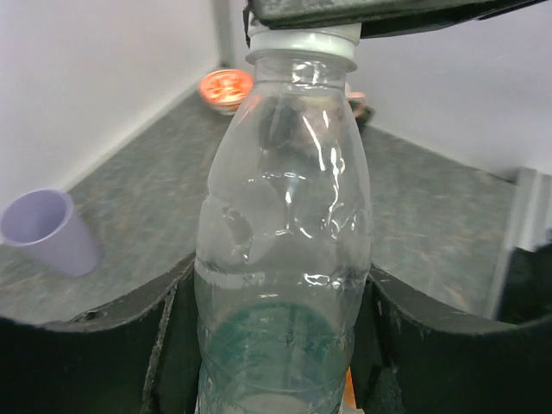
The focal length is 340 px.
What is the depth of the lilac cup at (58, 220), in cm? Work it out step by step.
Physical span ≈ 8.8 cm
Endpoints: (39, 259), (70, 198)
Span in pixels = sqrt((70 - 39)^2 + (259 - 198)^2) = 68 px
Distance from the camera = focal length * physical span / span in pixels = 340 * 8.8 / 68 = 44.0 cm
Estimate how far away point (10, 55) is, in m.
0.475
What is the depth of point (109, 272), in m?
0.521
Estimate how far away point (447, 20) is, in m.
0.118
